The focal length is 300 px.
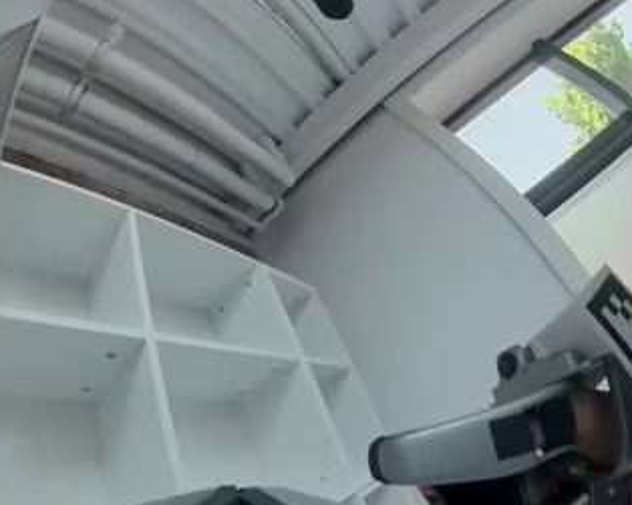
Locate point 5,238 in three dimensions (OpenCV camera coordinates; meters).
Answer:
(-0.594, -0.076, 0.421)

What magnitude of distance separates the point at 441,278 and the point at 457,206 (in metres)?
0.31

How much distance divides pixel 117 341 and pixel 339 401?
2.360ft

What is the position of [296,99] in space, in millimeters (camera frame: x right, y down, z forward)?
(-75, -828, 1670)

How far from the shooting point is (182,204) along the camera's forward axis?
1405mm

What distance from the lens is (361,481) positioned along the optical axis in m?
0.55

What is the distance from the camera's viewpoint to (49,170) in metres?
0.87

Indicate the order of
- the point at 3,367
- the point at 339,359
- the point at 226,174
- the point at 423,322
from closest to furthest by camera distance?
the point at 3,367 < the point at 339,359 < the point at 423,322 < the point at 226,174

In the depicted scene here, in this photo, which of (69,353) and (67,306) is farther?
(67,306)

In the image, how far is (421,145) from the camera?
1.46 metres

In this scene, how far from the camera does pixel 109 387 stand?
40.2cm

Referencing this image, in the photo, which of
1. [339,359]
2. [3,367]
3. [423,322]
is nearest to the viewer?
[3,367]

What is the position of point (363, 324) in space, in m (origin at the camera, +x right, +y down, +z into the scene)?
(0.206, 0.297, 1.282)

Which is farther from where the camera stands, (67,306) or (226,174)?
(226,174)

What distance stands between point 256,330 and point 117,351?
0.45 metres

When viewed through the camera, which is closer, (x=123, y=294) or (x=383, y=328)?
(x=123, y=294)

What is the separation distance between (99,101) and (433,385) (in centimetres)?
152.5

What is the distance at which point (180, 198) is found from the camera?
138.4cm

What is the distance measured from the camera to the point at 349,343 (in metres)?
1.28

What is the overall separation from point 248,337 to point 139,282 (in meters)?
0.42

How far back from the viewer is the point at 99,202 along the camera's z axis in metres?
0.51

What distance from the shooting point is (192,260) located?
0.74m

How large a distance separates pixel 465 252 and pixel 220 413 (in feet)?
3.45
